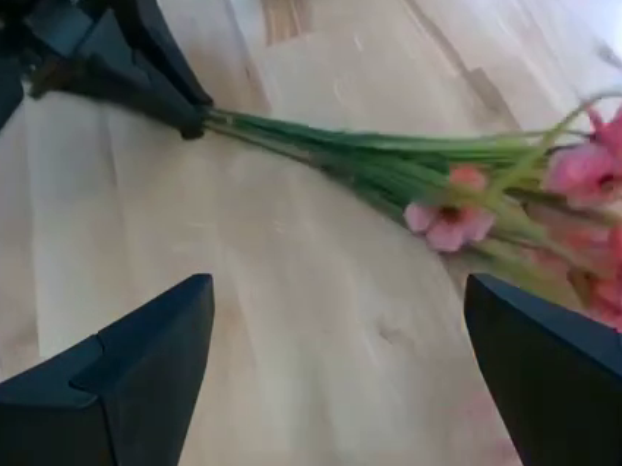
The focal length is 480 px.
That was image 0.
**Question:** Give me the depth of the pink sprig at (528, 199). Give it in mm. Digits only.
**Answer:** 195

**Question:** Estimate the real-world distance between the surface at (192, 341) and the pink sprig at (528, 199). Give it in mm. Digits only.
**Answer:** 158

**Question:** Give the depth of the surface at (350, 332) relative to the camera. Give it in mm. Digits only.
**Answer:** 196

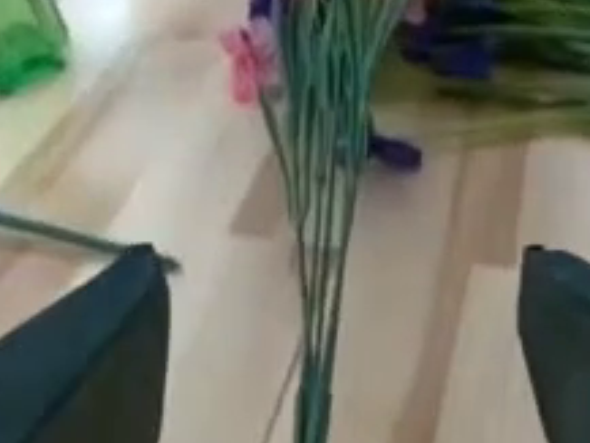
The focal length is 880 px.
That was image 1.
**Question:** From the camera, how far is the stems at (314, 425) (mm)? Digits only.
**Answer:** 246

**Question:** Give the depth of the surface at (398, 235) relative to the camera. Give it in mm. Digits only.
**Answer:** 304

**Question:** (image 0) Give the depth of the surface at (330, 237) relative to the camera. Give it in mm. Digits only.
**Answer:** 215

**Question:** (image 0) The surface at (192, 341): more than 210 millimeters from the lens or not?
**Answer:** no

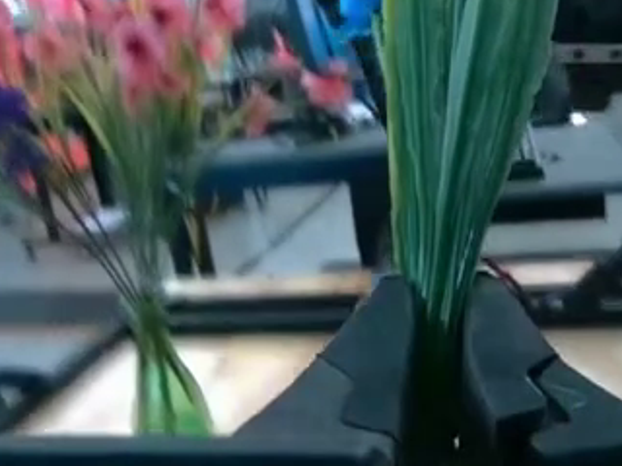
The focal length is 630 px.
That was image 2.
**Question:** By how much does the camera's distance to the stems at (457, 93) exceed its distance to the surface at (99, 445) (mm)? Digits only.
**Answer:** 71

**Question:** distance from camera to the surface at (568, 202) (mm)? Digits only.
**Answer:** 864

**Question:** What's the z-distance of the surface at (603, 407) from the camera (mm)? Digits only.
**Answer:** 62

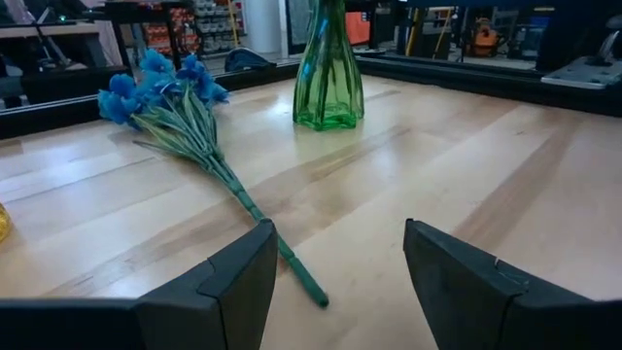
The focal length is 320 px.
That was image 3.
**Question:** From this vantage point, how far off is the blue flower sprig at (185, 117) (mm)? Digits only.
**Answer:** 237

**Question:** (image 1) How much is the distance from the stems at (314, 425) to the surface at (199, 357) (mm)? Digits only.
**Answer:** 47

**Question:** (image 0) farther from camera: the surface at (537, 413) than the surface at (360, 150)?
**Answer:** no

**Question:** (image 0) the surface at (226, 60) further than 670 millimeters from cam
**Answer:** no

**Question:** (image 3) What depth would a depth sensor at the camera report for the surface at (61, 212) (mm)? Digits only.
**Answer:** 164

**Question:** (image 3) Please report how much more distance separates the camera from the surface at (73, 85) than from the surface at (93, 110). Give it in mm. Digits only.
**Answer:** 1697

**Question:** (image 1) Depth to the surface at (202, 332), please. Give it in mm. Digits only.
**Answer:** 282

